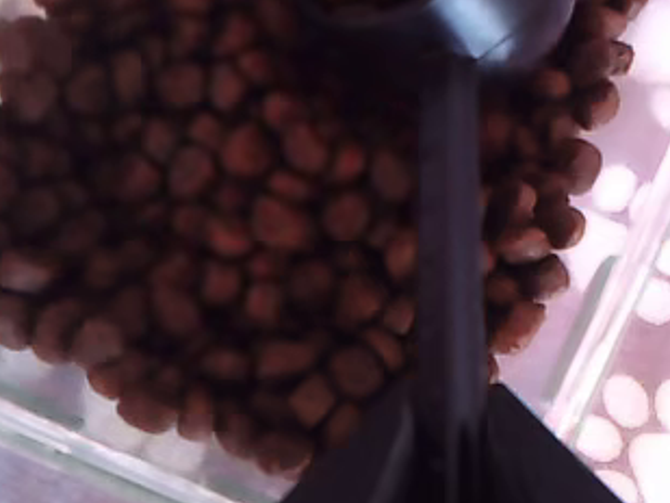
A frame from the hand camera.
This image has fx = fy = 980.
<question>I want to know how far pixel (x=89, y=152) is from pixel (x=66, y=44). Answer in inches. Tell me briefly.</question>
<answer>0.7 inches or so.</answer>
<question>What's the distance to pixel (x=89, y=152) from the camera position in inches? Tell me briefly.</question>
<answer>Roughly 6.8 inches from the viewpoint.</answer>
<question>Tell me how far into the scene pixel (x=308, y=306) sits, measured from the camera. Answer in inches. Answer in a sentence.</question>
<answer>It's 6.6 inches away.</answer>
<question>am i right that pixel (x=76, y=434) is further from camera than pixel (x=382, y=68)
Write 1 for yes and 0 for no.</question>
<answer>1</answer>
